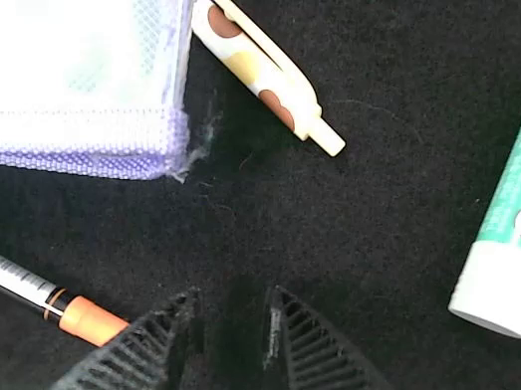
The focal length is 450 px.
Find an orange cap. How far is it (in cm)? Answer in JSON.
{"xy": [85, 320], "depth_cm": 13.2}
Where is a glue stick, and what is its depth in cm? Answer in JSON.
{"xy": [508, 269], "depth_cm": 12.7}
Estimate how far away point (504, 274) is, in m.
0.127
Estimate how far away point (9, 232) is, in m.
0.146
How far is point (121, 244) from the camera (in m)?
0.145
